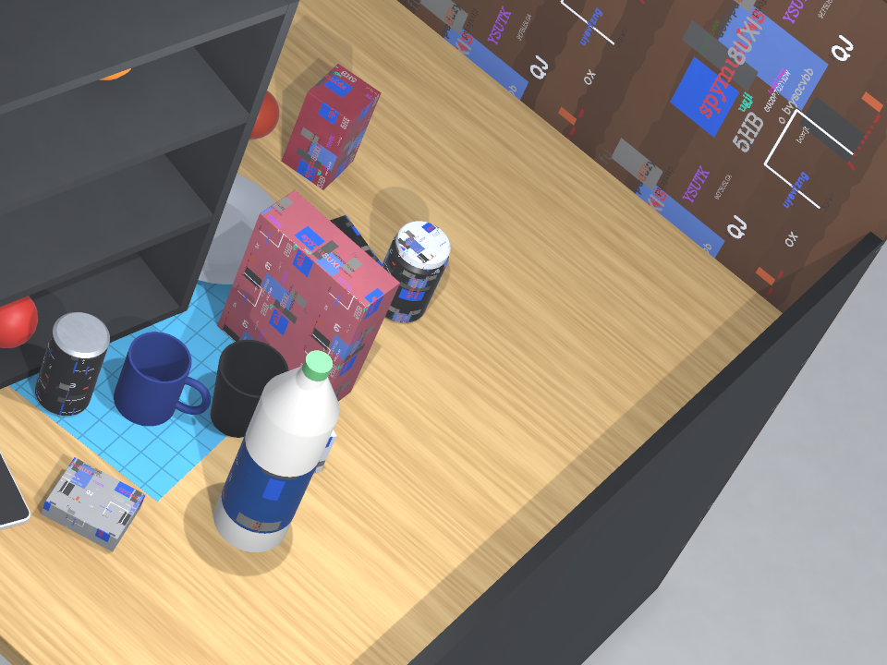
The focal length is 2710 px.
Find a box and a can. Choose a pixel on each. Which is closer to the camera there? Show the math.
Box: at (331, 126), depth: about 342.9 cm
Can: at (72, 364), depth: about 308.4 cm
Depths: 308.4 < 342.9
Answer: can
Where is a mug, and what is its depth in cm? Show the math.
Position in the image: (156, 380)
Edges: (115, 402), (191, 363)
Apparent size = sqrt((191 - 115)^2 + (402 - 363)^2) = 85 px
Actual size: about 10.2 cm
Depth = focal length * actual size / apparent size = 2710 * 10.2 / 85 = 325.2 cm
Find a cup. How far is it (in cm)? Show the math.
Position in the image: (242, 383)
Edges: (213, 422), (266, 344)
Apparent size = sqrt((266 - 213)^2 + (422 - 344)^2) = 94 px
Actual size: about 11.2 cm
Depth = focal length * actual size / apparent size = 2710 * 11.2 / 94 = 322.9 cm
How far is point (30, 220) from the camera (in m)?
3.079
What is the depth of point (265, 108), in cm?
348.1
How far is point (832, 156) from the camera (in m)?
3.426
